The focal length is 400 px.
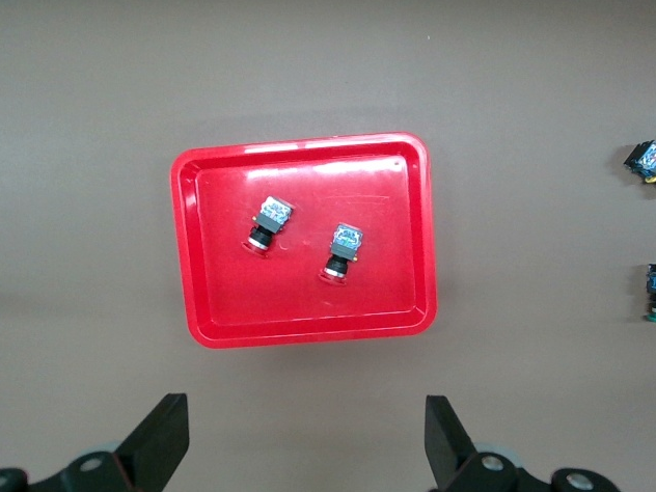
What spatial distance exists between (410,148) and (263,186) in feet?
0.652

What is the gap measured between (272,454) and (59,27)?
2.126 feet

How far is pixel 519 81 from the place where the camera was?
520mm

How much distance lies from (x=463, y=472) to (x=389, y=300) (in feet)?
1.489

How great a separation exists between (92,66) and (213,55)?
160 millimetres

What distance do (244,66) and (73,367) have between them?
0.486 m

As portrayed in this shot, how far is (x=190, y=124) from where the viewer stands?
1.754 ft

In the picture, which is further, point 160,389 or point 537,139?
point 160,389

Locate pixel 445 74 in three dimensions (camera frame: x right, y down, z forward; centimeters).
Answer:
(15.3, -22.3, 52.1)

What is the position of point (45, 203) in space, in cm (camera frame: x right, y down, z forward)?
(-38.7, -5.8, 55.1)

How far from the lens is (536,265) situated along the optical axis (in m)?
0.546

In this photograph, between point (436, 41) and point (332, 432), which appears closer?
point (436, 41)

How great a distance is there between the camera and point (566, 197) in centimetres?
53.6

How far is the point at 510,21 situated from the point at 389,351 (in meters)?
0.464

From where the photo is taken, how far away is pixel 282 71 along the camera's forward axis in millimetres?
525

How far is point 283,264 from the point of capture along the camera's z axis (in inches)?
21.69

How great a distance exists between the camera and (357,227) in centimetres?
54.4

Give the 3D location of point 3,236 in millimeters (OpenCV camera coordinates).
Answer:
(-448, -14, 557)

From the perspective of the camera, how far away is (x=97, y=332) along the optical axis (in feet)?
1.869

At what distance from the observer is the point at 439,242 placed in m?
0.546

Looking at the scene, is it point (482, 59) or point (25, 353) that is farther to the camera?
point (25, 353)
